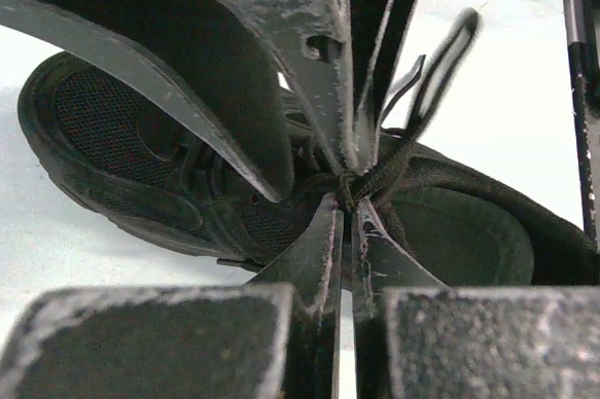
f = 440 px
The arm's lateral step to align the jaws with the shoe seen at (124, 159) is 10 cm left.
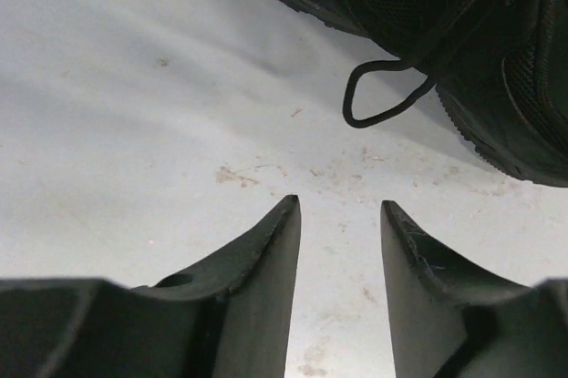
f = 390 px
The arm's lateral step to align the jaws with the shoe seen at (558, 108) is 8 cm right.
